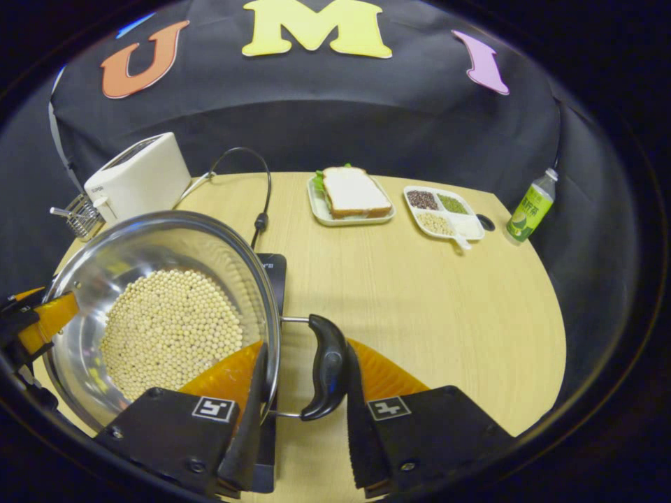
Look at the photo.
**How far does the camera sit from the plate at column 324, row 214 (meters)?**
Around 0.381 meters.

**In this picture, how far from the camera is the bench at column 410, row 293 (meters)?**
Maybe 0.304 meters.

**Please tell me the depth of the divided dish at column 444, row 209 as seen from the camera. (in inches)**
16.3 inches from the camera.

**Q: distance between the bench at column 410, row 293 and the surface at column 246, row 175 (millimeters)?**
Approximately 440 millimeters.

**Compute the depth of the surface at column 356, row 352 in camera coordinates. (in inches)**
Depth: 4.7 inches.

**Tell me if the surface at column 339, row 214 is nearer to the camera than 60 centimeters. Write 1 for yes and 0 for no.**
1

